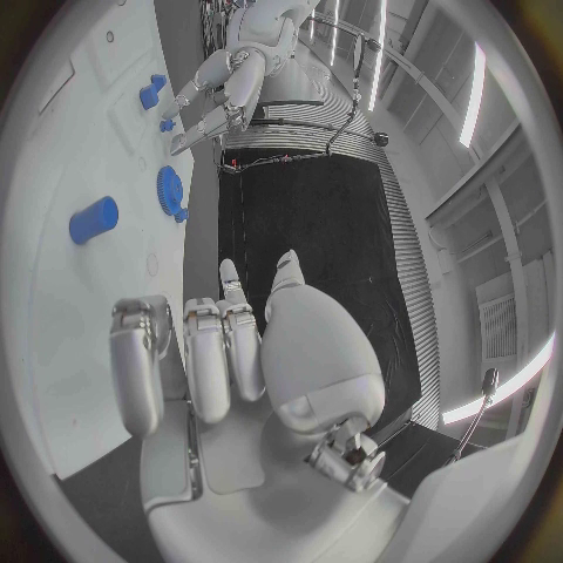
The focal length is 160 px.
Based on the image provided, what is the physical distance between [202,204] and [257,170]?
2.033 feet

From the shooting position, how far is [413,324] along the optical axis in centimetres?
87.6

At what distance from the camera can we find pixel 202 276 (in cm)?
39.2

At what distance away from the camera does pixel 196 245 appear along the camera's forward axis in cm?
35.5

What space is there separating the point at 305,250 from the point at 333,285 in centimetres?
22.7

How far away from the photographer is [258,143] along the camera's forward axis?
84.1 centimetres

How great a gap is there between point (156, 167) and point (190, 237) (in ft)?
0.534

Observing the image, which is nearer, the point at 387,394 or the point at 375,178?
the point at 387,394

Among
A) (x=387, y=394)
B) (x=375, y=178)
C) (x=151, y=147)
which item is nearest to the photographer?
(x=151, y=147)

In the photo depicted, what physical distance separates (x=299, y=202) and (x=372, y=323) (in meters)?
0.740

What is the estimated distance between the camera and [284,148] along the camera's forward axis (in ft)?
2.805

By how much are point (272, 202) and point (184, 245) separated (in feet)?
2.300

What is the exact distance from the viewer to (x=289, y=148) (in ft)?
2.840

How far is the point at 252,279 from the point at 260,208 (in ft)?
1.099

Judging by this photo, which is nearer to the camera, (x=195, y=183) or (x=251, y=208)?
(x=195, y=183)

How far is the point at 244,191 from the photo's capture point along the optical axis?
2.868ft

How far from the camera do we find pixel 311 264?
86.6 cm

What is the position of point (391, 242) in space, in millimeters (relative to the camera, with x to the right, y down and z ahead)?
(825, -218, 938)

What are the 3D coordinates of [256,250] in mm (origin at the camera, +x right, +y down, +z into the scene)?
(-104, -131, 852)

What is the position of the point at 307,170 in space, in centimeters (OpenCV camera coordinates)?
(21.2, -57.4, 92.8)

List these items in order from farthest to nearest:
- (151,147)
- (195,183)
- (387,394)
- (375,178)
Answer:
(375,178), (387,394), (195,183), (151,147)

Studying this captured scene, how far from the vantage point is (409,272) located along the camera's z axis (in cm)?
92.7
